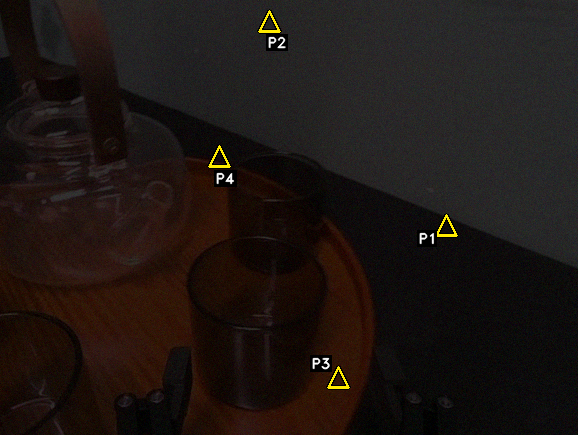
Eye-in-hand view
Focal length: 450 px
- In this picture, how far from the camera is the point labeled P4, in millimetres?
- ~461 millimetres
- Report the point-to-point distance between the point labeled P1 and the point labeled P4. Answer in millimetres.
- ~231 millimetres
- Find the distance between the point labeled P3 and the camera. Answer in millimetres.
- ~234 millimetres
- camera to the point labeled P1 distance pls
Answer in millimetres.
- ~372 millimetres
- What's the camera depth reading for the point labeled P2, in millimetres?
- ~429 millimetres
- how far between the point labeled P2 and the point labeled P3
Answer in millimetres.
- ~338 millimetres
